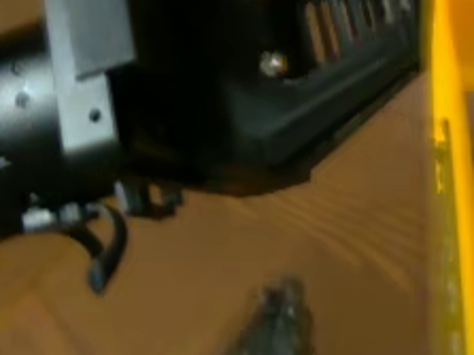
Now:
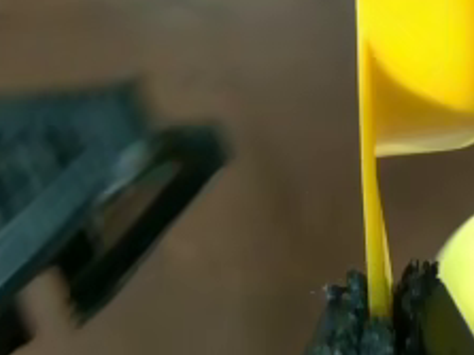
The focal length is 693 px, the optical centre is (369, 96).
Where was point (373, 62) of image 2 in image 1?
moved
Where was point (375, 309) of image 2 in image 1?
on the gripper
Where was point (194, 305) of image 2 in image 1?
[394, 330]
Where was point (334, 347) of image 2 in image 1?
on the gripper
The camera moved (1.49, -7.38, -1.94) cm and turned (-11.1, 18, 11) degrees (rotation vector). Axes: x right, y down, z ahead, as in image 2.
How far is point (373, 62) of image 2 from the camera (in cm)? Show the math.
In image 1: it moved, so can't triangulate
Estimated depth ≈ 10.6 cm
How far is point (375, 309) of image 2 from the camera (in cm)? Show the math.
In image 1: it moves with the camera, so can't triangulate
Estimated depth ≈ 8.7 cm
